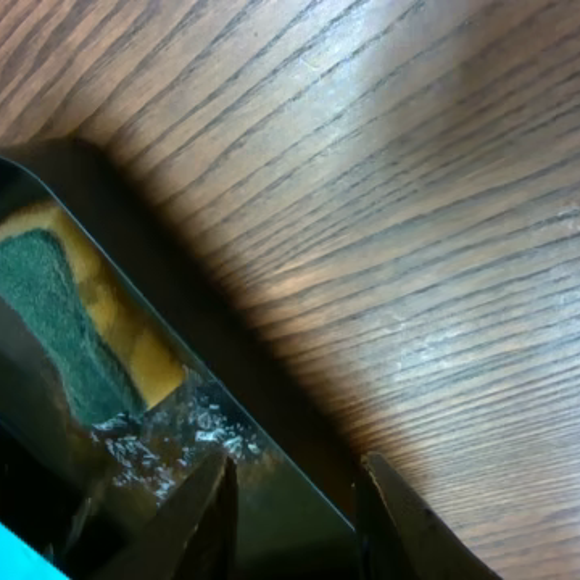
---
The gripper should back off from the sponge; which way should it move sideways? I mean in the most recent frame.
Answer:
right
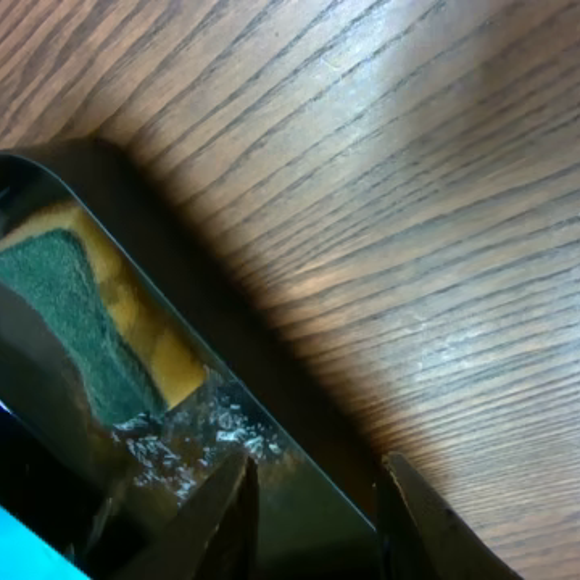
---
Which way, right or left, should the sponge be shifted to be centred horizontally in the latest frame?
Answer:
right
